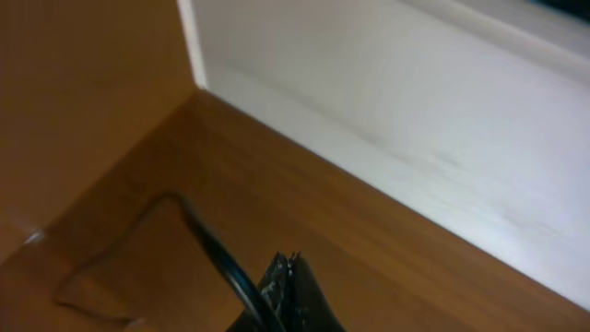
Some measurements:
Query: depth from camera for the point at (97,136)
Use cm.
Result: 51.0 cm
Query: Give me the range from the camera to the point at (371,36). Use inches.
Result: 15.6 in
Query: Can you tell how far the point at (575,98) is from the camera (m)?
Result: 0.321 m
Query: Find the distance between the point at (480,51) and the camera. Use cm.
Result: 33.8 cm
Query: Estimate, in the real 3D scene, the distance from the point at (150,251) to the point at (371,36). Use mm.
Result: 489 mm
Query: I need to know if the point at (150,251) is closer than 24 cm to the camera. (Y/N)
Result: N
